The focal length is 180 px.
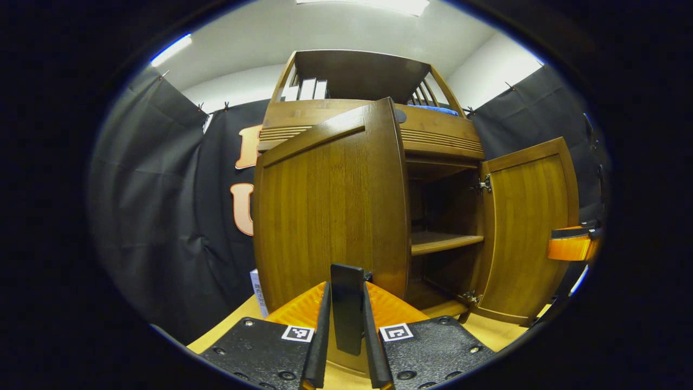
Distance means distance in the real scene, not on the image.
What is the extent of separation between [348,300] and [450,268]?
587 mm

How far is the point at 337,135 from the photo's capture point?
20.1 cm

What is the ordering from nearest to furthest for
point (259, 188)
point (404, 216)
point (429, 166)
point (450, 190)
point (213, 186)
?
point (404, 216), point (259, 188), point (429, 166), point (450, 190), point (213, 186)

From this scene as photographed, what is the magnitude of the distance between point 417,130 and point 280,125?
288 mm

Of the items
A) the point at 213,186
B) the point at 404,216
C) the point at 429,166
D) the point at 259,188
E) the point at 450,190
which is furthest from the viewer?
the point at 213,186

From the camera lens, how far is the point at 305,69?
1.747ft

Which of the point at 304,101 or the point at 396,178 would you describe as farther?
the point at 304,101

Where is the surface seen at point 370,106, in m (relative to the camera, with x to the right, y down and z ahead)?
(0.030, -0.118, 0.175)

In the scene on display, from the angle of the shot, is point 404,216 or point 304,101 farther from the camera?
point 304,101

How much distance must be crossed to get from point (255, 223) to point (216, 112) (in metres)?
1.161

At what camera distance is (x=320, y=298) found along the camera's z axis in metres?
0.108

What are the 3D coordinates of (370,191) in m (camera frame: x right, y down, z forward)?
(0.026, -0.006, 0.172)

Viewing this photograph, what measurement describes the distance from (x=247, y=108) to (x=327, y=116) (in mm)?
950

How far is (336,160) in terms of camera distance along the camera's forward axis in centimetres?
20.1

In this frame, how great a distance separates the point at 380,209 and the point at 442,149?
279 millimetres

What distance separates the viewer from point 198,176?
0.752m

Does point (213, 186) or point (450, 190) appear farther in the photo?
point (213, 186)

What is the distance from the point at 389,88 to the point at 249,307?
1.257 meters

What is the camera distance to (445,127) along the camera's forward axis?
33.6cm

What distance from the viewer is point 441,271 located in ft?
1.851

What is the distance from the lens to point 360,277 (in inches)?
4.73

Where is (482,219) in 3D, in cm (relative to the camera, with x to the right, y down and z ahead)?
(36.2, 6.9, 34.8)

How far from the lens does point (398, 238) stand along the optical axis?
0.145 m
